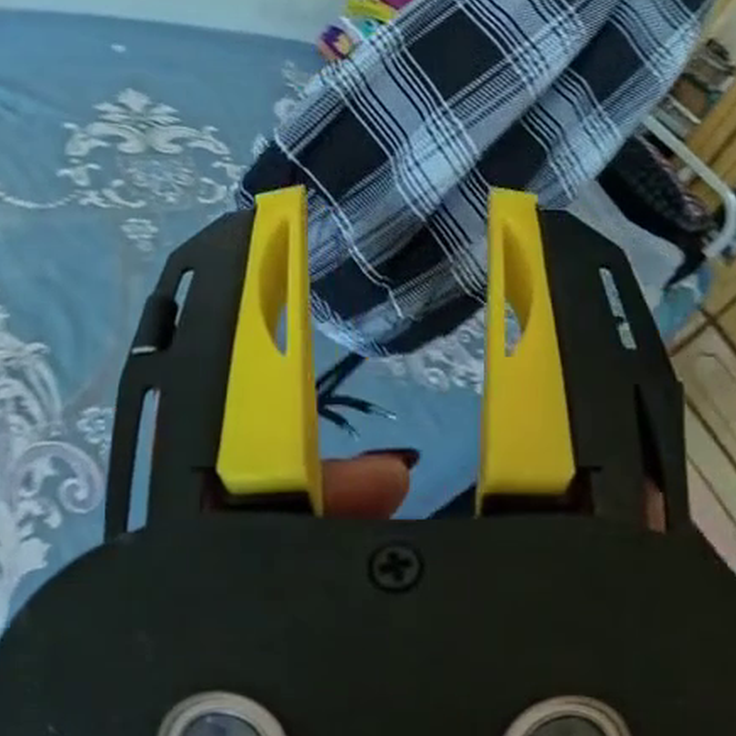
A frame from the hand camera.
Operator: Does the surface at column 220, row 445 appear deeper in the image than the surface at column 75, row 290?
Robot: no
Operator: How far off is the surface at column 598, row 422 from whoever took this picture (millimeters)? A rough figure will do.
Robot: 73 mm from the camera.
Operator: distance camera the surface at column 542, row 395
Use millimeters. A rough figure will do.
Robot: 76 mm, roughly.
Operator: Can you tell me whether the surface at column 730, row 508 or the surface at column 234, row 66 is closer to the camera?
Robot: Closer: the surface at column 234, row 66
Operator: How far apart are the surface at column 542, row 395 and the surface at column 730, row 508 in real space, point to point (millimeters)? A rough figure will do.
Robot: Best guess: 1949 mm.
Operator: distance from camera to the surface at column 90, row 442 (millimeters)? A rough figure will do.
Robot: About 395 mm from the camera.
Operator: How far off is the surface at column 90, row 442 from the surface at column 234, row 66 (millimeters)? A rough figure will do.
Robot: 737 mm
